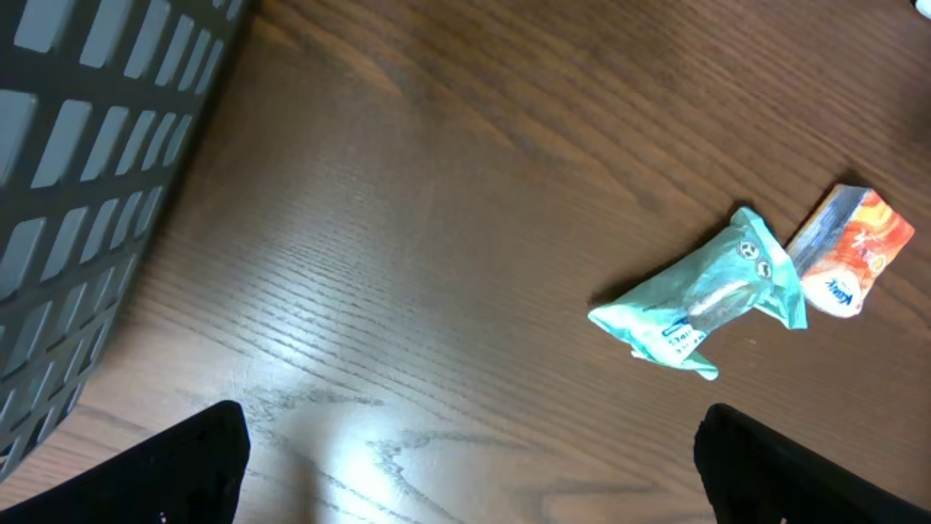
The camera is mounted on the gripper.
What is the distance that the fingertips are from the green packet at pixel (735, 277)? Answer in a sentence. The green packet at pixel (735, 277) is located 24.7 centimeters from the end effector's fingertips.
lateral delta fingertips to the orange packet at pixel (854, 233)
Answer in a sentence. The left/right displacement of the orange packet at pixel (854, 233) relative to the tool tip is 25.0 centimeters right.
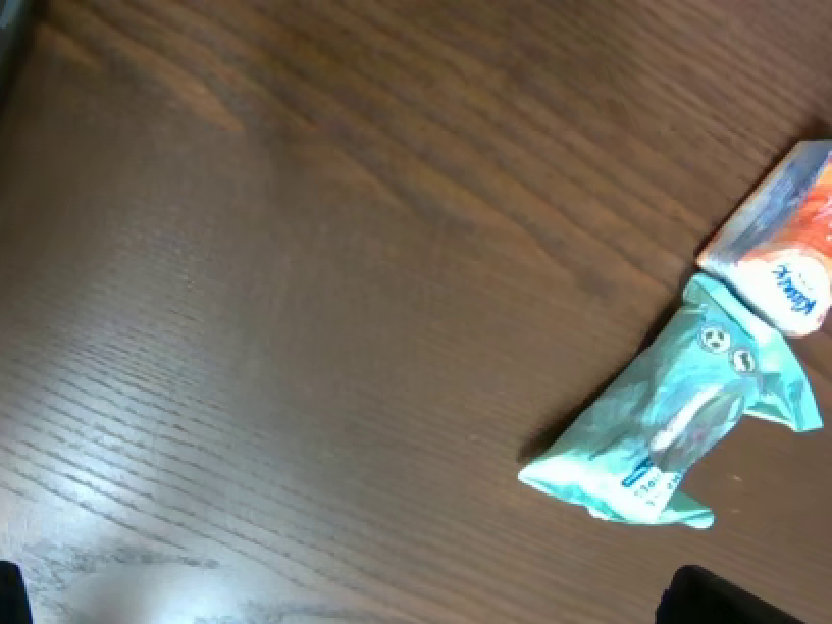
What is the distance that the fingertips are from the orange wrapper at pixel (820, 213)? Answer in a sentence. The orange wrapper at pixel (820, 213) is located 29.2 centimeters from the end effector's fingertips.
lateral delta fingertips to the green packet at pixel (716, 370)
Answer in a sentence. The left/right displacement of the green packet at pixel (716, 370) relative to the tool tip is 16.2 centimeters right.
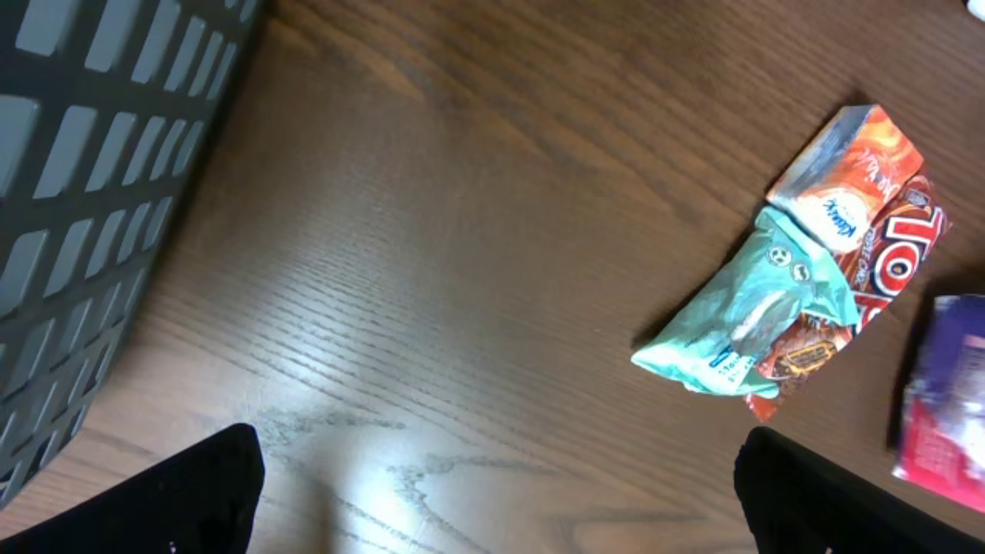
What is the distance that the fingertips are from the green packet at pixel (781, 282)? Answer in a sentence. The green packet at pixel (781, 282) is located 24.9 centimeters from the end effector's fingertips.
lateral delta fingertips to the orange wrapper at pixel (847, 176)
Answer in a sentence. The left/right displacement of the orange wrapper at pixel (847, 176) relative to the tool tip is 19.9 centimeters right.
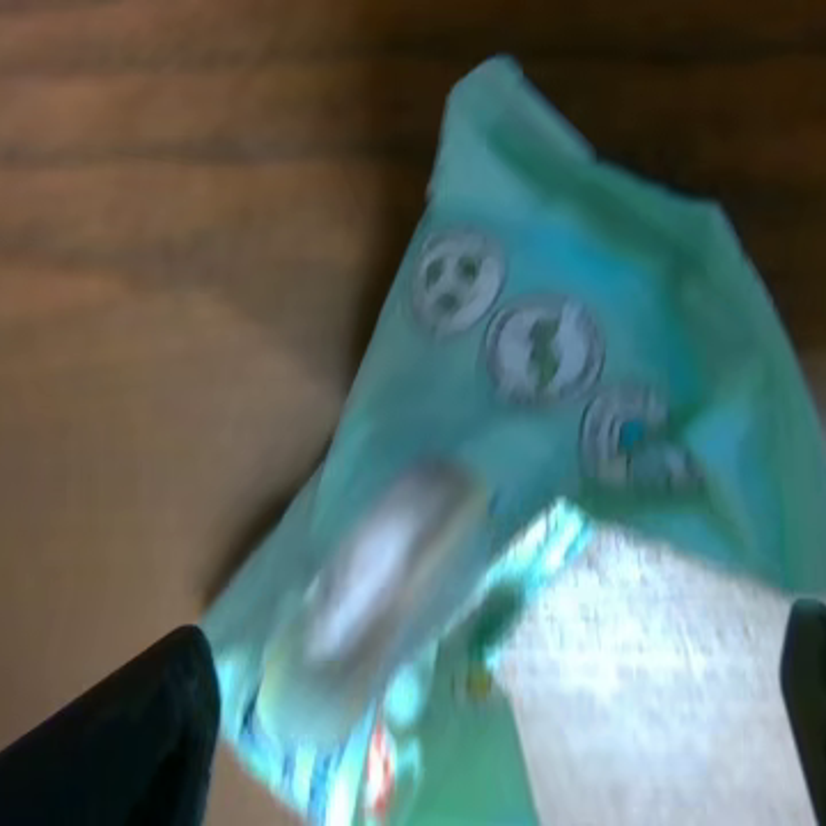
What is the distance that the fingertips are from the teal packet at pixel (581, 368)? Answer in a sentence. The teal packet at pixel (581, 368) is located 4.3 centimeters from the end effector's fingertips.
